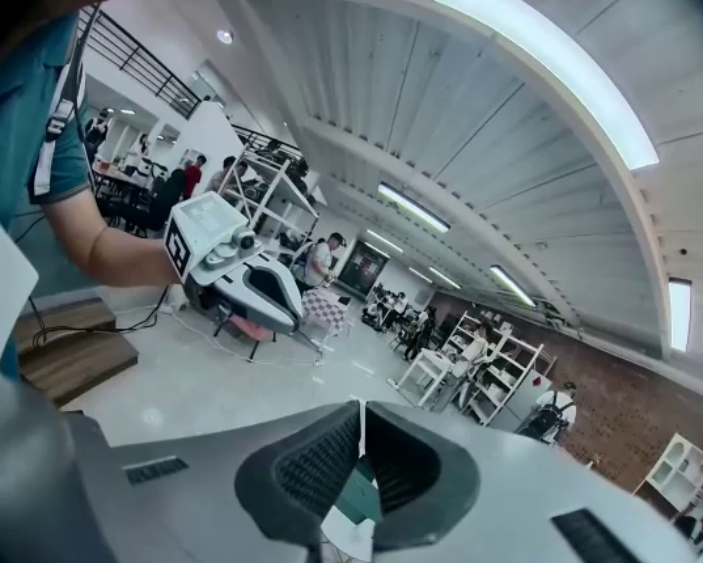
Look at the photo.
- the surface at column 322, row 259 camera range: 326.9 centimetres
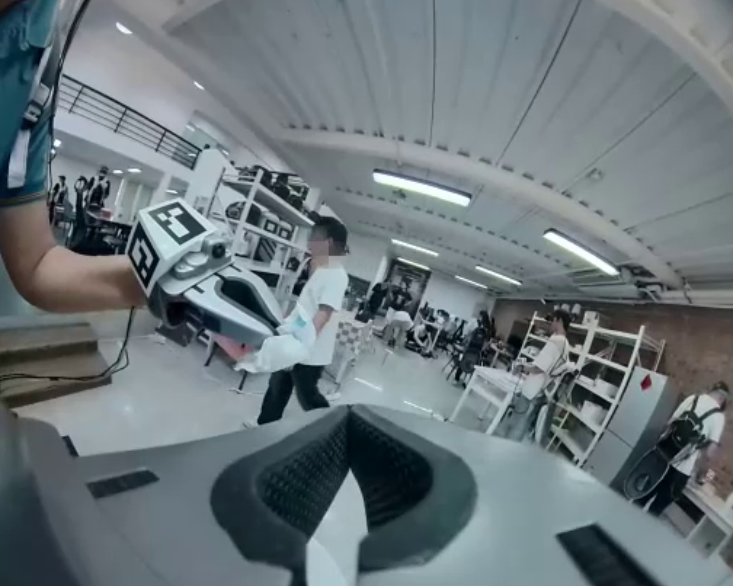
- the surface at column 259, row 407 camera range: 188.1 centimetres
